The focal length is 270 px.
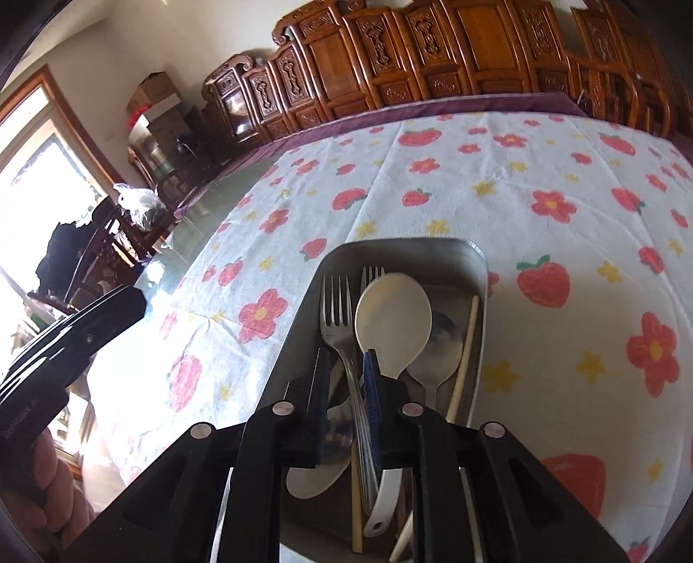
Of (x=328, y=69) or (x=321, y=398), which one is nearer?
(x=321, y=398)

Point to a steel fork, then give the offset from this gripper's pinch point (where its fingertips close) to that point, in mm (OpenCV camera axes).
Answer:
[335, 310], offset (-8, -23, 76)

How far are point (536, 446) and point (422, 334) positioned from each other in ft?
0.357

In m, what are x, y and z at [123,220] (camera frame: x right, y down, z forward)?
(-1.135, -0.367, 0.980)

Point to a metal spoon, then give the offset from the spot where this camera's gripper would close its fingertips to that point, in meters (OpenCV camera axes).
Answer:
[438, 351], offset (0.064, 0.005, 0.047)

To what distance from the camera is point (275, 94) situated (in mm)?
1124

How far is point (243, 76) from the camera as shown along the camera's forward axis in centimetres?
108.6

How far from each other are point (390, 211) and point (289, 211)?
17.6 cm

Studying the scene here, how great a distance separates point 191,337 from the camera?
0.316 metres

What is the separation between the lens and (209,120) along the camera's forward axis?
1393 millimetres

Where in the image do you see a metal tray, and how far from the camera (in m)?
[402, 251], 0.194 m

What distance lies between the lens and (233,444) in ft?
0.217

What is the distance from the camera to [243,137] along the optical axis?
4.599 ft

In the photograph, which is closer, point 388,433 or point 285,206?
point 388,433

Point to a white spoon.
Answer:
(392, 320)

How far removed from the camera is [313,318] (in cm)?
19.5

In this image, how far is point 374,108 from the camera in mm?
1007

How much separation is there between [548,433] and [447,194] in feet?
0.858

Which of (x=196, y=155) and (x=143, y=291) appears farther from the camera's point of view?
(x=196, y=155)

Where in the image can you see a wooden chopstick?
[466, 353]

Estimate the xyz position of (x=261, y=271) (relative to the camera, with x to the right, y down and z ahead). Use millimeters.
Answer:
(-107, -26, 332)

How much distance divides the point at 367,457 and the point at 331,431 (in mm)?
32
